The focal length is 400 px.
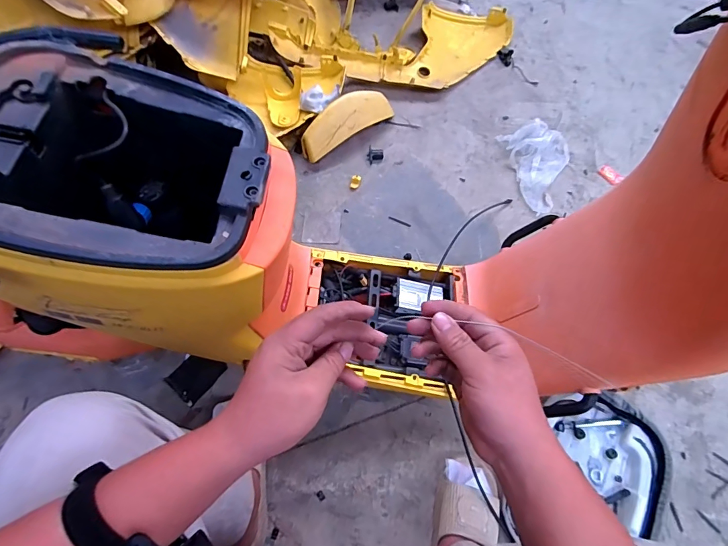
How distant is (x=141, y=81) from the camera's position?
474mm

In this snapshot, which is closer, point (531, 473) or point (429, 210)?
point (531, 473)

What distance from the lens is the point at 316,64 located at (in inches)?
49.58

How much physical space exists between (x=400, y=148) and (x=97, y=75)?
2.755 feet

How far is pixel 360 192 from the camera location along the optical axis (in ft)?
3.628

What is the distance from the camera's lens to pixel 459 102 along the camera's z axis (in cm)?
127.2

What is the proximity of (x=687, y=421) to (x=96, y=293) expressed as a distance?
1096mm

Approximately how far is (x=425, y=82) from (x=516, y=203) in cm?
51.9

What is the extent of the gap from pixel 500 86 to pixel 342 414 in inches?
44.92

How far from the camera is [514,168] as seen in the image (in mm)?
1142

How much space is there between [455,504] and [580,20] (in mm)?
1681

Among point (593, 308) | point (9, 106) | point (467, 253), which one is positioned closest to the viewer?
point (9, 106)

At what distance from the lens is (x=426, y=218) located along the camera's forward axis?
1.071 m

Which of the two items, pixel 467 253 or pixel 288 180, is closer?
pixel 288 180

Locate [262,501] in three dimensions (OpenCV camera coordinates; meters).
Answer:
(-0.189, 0.424, 0.732)

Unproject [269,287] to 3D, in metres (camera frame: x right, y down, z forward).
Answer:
(-0.123, 0.019, 0.520)

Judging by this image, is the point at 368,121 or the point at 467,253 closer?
the point at 467,253

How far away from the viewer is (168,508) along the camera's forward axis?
10.87 inches

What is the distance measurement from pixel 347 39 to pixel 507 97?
0.561 meters

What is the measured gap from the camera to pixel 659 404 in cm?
85.6

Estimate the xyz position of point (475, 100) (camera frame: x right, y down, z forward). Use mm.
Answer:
(357, -551, 1276)

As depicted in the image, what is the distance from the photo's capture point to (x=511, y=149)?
1152mm

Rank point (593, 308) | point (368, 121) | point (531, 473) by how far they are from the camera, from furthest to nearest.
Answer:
point (368, 121) → point (593, 308) → point (531, 473)
